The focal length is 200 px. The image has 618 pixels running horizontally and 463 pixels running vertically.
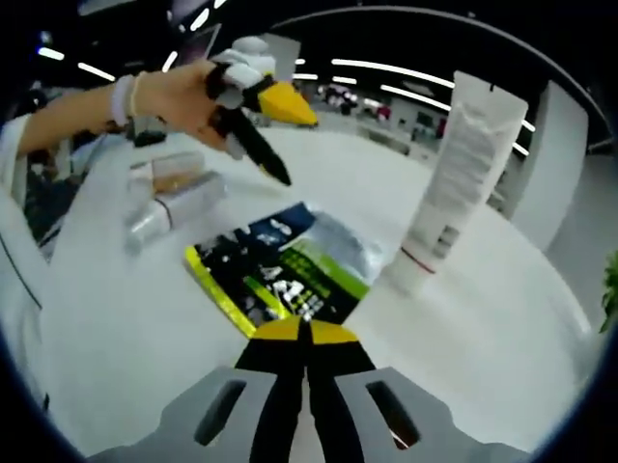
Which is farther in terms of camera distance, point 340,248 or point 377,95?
point 377,95

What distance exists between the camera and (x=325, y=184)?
33.3cm

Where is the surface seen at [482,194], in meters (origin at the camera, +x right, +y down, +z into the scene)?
(0.117, -0.025, 0.099)

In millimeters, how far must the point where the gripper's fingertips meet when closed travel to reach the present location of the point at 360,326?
31

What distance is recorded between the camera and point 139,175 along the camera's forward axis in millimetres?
217

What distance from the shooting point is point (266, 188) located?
278mm

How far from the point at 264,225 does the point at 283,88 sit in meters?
0.126

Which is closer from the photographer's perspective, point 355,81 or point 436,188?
point 436,188

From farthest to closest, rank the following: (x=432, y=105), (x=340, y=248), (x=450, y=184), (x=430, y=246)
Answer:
(x=432, y=105)
(x=340, y=248)
(x=430, y=246)
(x=450, y=184)

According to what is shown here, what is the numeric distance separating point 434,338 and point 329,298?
98 mm

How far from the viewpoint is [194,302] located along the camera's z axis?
0.394ft

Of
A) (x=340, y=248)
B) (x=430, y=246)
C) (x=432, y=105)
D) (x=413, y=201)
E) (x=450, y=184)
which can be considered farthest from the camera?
(x=432, y=105)

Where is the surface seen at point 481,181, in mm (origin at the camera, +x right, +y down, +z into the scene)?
(115, -32, 96)

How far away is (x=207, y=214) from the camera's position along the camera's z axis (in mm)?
203

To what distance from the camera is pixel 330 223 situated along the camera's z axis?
0.228 m

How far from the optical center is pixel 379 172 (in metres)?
0.496

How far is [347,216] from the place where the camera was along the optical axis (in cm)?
26.0

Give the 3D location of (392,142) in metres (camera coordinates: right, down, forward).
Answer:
(1.095, -1.141, 2.306)

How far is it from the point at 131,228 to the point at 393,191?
16.82 inches

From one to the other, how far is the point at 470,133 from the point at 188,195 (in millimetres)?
240

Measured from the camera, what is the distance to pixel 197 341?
0.098 m

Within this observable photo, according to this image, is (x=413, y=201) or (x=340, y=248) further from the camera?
(x=413, y=201)

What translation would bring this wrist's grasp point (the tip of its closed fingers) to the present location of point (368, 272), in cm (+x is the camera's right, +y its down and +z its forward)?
(4.3, -1.8, 4.8)

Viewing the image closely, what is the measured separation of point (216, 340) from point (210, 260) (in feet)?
0.208

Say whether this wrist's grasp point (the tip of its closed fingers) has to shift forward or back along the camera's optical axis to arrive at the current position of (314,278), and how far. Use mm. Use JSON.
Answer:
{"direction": "forward", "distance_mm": 27}

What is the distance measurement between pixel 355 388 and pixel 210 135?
28.3 cm

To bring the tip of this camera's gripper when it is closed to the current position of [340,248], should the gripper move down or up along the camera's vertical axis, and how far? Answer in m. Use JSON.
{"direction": "up", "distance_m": 0.039}
